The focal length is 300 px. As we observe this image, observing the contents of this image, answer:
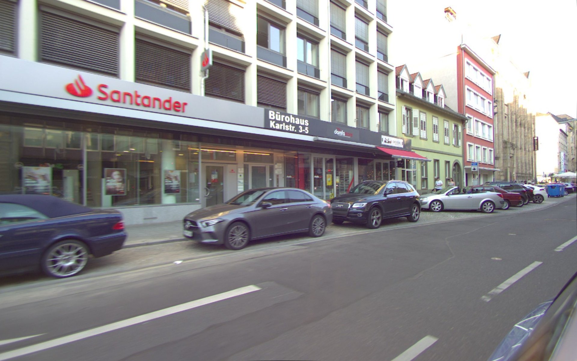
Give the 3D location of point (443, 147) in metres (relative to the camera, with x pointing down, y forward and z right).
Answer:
(-2.69, 28.07, 14.95)

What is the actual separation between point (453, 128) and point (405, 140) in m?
12.6

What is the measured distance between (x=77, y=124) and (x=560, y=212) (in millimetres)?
20953

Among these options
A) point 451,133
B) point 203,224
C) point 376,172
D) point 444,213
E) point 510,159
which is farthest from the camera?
point 510,159

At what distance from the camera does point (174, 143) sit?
1232 cm

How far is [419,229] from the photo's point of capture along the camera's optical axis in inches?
388

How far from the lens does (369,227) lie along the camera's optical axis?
10193 millimetres

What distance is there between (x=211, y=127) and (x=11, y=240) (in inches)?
286

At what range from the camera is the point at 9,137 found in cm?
1119

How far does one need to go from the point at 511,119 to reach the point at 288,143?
148 feet

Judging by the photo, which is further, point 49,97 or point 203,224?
point 49,97

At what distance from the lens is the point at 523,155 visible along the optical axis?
51.8 metres

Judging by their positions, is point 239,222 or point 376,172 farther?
point 376,172

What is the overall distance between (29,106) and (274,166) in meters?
10.1

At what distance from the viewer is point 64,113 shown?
8.80 m

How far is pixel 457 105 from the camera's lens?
3214cm

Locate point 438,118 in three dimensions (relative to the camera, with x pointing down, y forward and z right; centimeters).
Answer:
(-514, 2746, 1413)

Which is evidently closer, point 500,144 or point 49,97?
point 49,97

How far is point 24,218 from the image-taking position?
19.0 feet

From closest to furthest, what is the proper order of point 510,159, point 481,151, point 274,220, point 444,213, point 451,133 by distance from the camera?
point 274,220, point 444,213, point 451,133, point 481,151, point 510,159

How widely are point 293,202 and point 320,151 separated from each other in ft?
28.7

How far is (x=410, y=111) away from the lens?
77.6 feet

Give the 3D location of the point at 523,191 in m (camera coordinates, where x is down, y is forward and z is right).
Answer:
(0.81, 17.17, 13.77)
